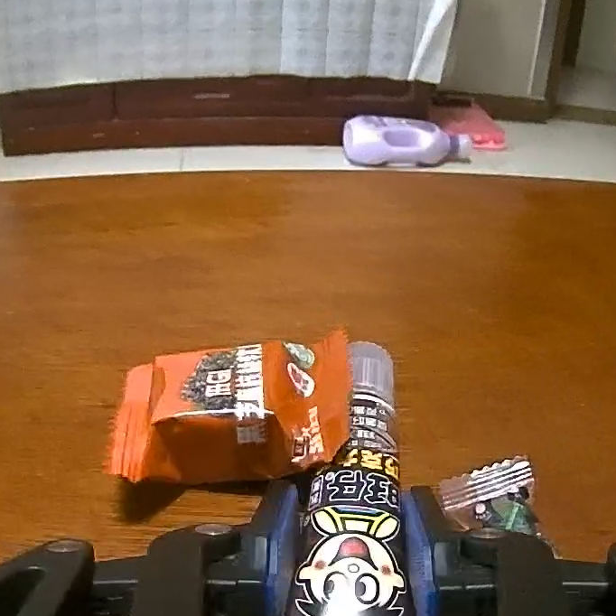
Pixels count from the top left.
Operator: To stretch a string straight from the camera to one object, which needs the longer string, the purple bottle @ (376, 140) or the orange snack packet @ (260, 409)?
Robot: the purple bottle
Operator: Scanning this photo from bottom to top, which of the purple bottle @ (376, 140) or the orange snack packet @ (260, 409) do you reach last?
Robot: the purple bottle
Operator: In pixel coordinates, is x of the orange snack packet @ (260, 409) minus x of the purple bottle @ (376, 140) negative or positive?
Robot: negative
Operator: Would the left-right distance between the purple bottle @ (376, 140) and the orange snack packet @ (260, 409) start shrinking if the purple bottle @ (376, 140) rolled toward the left of the picture?
Robot: yes
Operator: First claim: the purple bottle @ (376, 140) is closer to the camera than the orange snack packet @ (260, 409). Second claim: the orange snack packet @ (260, 409) is closer to the camera than the purple bottle @ (376, 140). Which should be accepted, the second claim or the first claim?
Robot: the second claim
